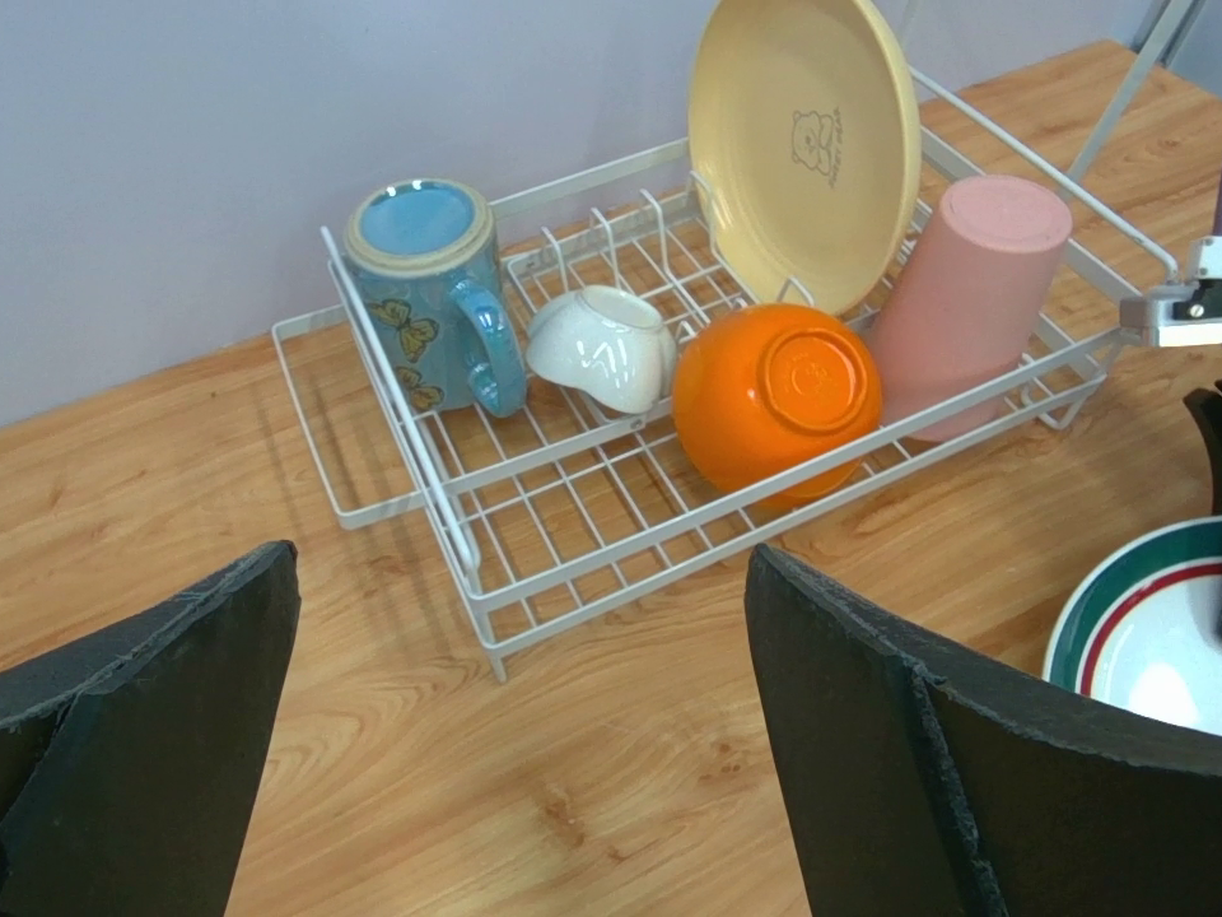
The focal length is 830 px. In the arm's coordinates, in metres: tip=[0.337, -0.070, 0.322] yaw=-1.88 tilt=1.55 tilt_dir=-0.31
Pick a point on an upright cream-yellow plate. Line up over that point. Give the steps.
Upright cream-yellow plate: at (808, 144)
Where the gripper would land: (593, 910)
Offset right in the picture ≈ 0.153 m
Offset up in the picture ≈ 0.379 m
Picture right, in the arm's axes = (cos(yaw), sin(yaw)) = (cos(-1.88), sin(-1.88)) = (-0.304, -0.953)
Picture up, in the arm's axes = (-sin(yaw), cos(yaw)) = (0.953, -0.304)
Move = offset right × picture right + offset up × picture up = 0.153 × (-0.304, -0.953) + 0.379 × (0.953, -0.304) = (0.315, -0.261) m
New position = tip + move = (0.337, -0.070) + (0.315, -0.261) = (0.652, -0.331) m
Length of the move = √(0.315² + (-0.261)²) = 0.409 m
Lined up before the move (within 0.02 m)? 0.409 ≥ 0.02, so no
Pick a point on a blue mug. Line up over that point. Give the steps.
Blue mug: at (435, 297)
Where the gripper would land: (593, 910)
Offset right in the picture ≈ -0.066 m
Offset up in the picture ≈ 0.274 m
Picture right, in the arm's axes = (cos(yaw), sin(yaw)) = (cos(-1.88), sin(-1.88)) = (-0.304, -0.953)
Picture up, in the arm's axes = (-sin(yaw), cos(yaw)) = (0.953, -0.304)
Move = offset right × picture right + offset up × picture up = -0.066 × (-0.304, -0.953) + 0.274 × (0.953, -0.304) = (0.281, -0.020) m
New position = tip + move = (0.337, -0.070) + (0.281, -0.020) = (0.618, -0.090) m
Length of the move = √(0.281² + (-0.020)²) = 0.282 m
Lined up before the move (within 0.02 m)? 0.282 ≥ 0.02, so no
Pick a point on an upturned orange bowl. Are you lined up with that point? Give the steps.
Upturned orange bowl: at (774, 392)
Where the gripper would land: (593, 910)
Offset right in the picture ≈ 0.106 m
Offset up in the picture ≈ 0.210 m
Picture right, in the arm's axes = (cos(yaw), sin(yaw)) = (cos(-1.88), sin(-1.88)) = (-0.304, -0.953)
Picture up, in the arm's axes = (-sin(yaw), cos(yaw)) = (0.953, -0.304)
Move = offset right × picture right + offset up × picture up = 0.106 × (-0.304, -0.953) + 0.210 × (0.953, -0.304) = (0.168, -0.165) m
New position = tip + move = (0.337, -0.070) + (0.168, -0.165) = (0.505, -0.235) m
Length of the move = √(0.168² + (-0.165)²) = 0.235 m
Lined up (within 0.02 m)? 0.235 ≥ 0.02, so no
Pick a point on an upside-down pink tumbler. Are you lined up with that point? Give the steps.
Upside-down pink tumbler: at (970, 278)
Where the gripper would land: (593, 910)
Offset right in the picture ≈ 0.203 m
Offset up in the picture ≈ 0.244 m
Picture right, in the arm's axes = (cos(yaw), sin(yaw)) = (cos(-1.88), sin(-1.88)) = (-0.304, -0.953)
Picture up, in the arm's axes = (-sin(yaw), cos(yaw)) = (0.953, -0.304)
Move = offset right × picture right + offset up × picture up = 0.203 × (-0.304, -0.953) + 0.244 × (0.953, -0.304) = (0.171, -0.268) m
New position = tip + move = (0.337, -0.070) + (0.171, -0.268) = (0.508, -0.338) m
Length of the move = √(0.171² + (-0.268)²) = 0.318 m
Lined up (within 0.02 m)? 0.318 ≥ 0.02, so no
